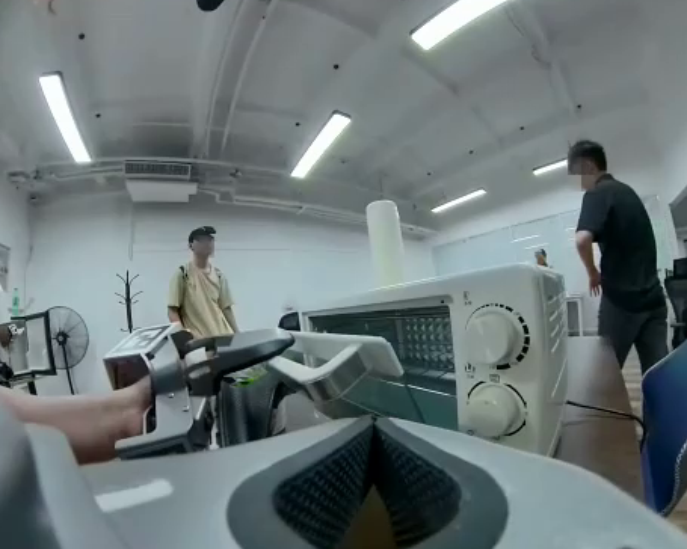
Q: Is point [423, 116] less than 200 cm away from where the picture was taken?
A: no
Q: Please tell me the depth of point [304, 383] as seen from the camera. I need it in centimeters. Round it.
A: about 16 cm
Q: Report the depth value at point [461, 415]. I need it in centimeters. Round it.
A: about 17 cm
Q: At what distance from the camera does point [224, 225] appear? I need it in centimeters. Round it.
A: about 351 cm
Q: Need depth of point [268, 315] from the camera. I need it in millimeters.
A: about 3542 mm
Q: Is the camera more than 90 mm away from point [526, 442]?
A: yes
